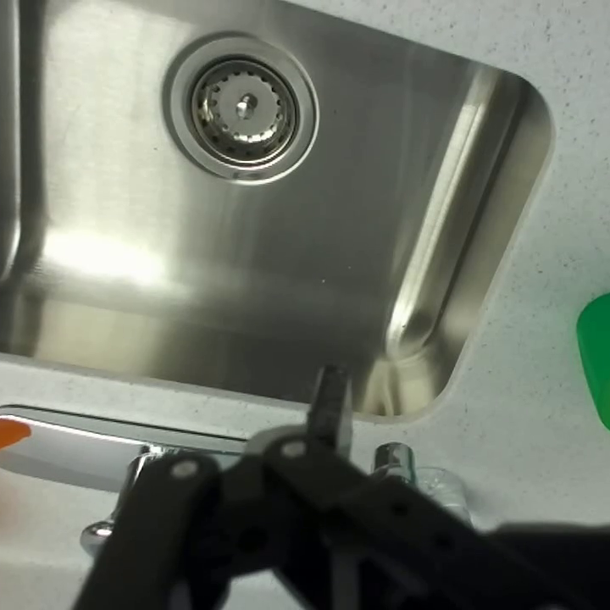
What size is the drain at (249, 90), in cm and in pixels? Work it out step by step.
Real span ≈ 11.4 cm
Edge pixels: (209, 171), (271, 46)
Span in the image = √((271 − 209)² + (171 − 46)²) = 140 px
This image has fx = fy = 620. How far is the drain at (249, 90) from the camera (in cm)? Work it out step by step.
Depth = focal length × real span / span in the image = 620 × 11.4 / 140 = 50.5 cm
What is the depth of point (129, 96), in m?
0.486
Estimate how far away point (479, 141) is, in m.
0.496
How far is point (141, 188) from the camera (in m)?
0.523
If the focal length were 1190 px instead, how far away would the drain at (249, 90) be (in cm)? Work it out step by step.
Depth = focal length × real span / span in the image = 1190 × 11.4 / 140 = 96.9 cm
